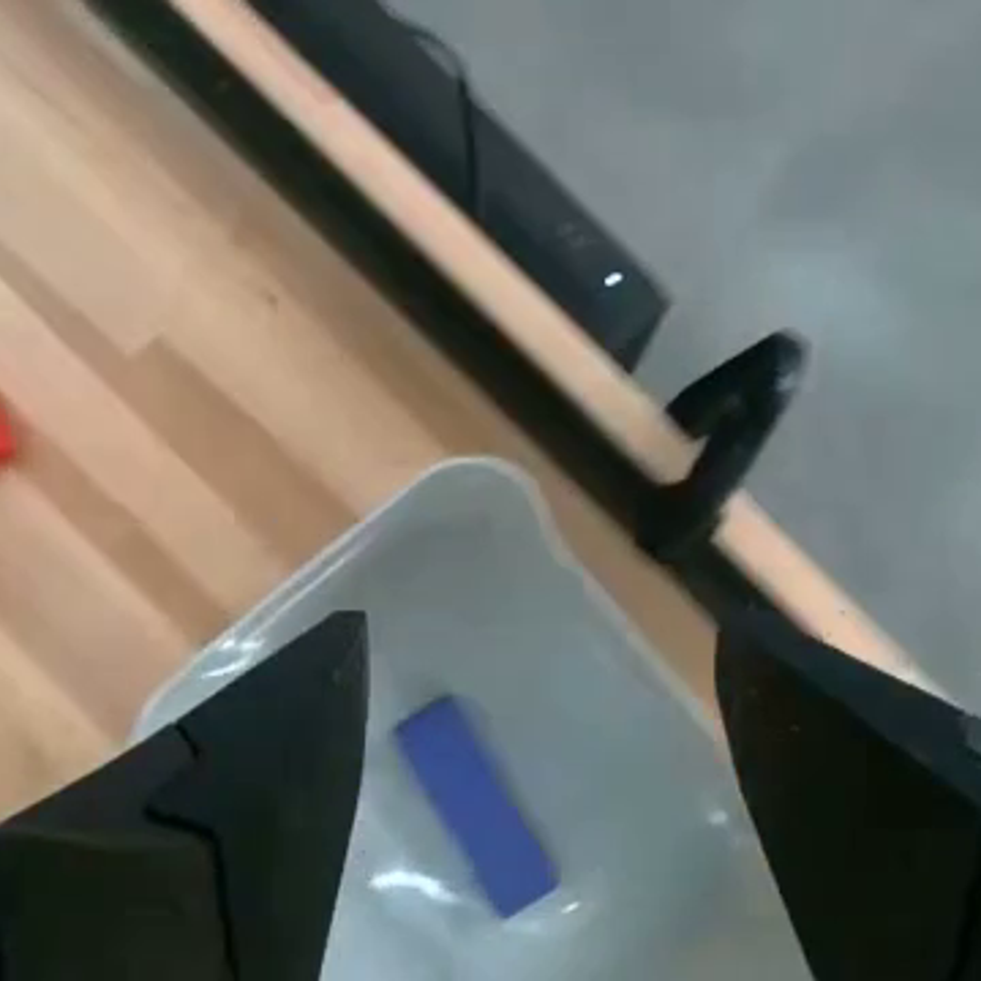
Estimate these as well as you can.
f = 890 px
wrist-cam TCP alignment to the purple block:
left by 0.9 centimeters; down by 15.6 centimeters
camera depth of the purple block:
31.3 centimeters
